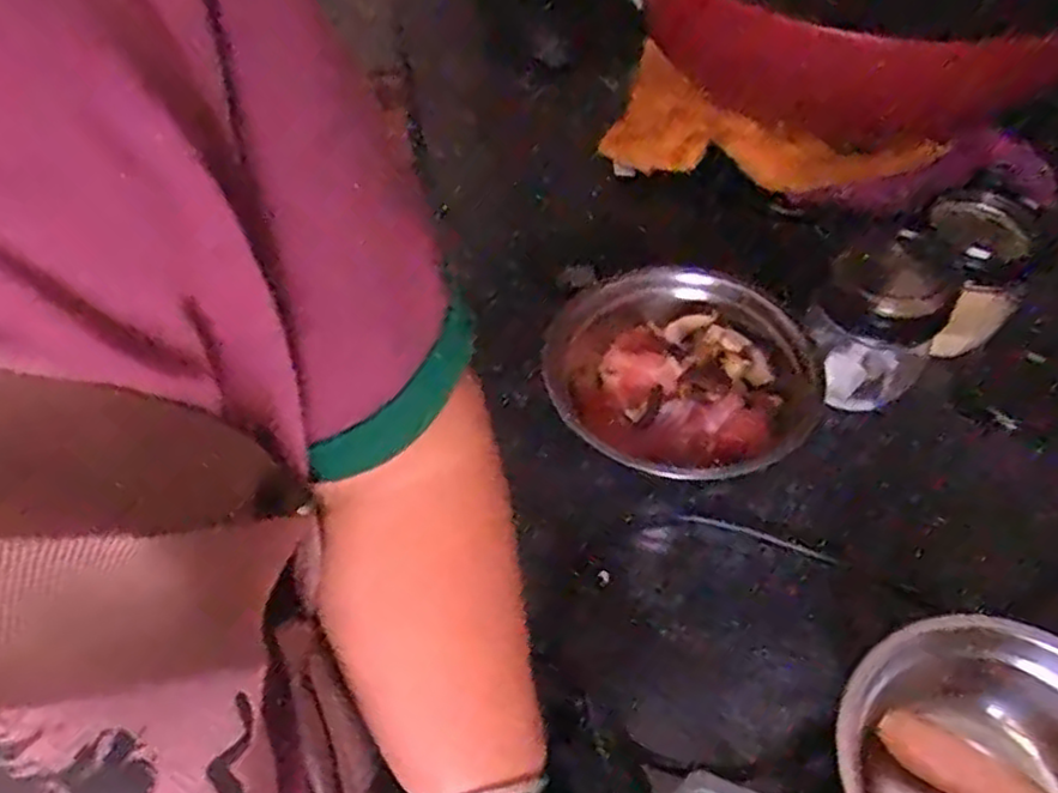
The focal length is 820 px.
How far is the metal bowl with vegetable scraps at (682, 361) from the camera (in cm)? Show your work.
Opposite edges: (541, 372), (823, 372)
Physical size ≈ 17.5 cm
Size in the image = 823 - 541 = 282 px
Depth = focal length × physical size / size in the image = 820 × 17.5 / 282 = 50.9 cm
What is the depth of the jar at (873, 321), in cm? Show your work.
Opposite edges: (922, 234), (829, 407)
Physical size ≈ 12.3 cm
Size in the image = √((922 - 829)² + (407 - 234)²) = 196 px
Depth = focal length × physical size / size in the image = 820 × 12.3 / 196 = 51.5 cm
